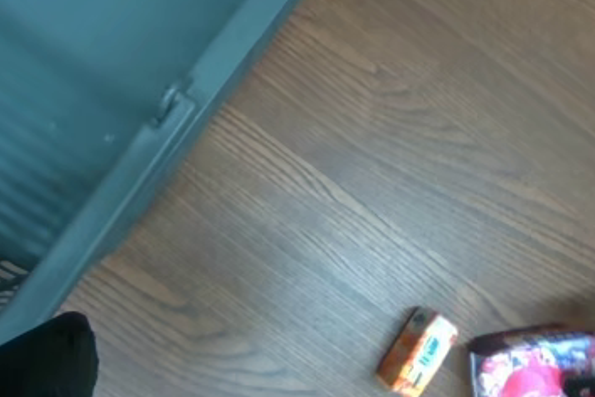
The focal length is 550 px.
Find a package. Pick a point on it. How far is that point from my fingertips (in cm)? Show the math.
Where the fingertips would meet: pixel (367, 345), depth ≈ 9.5 cm
Package: pixel (421, 349), depth ≈ 46.5 cm
Forward = object depth − fingertip depth = 46.5 − 9.5 = 37.0 cm
Right of the fingertips ≈ 4.2 cm
Down from the fingertips ≈ 13.4 cm
Total distance = √(forward² + right² + down²) = √(37.0² + 4.2² + 13.4²) = 39.6 cm
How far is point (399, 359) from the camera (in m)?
0.475
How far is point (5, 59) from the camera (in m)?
0.463
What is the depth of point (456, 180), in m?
0.552
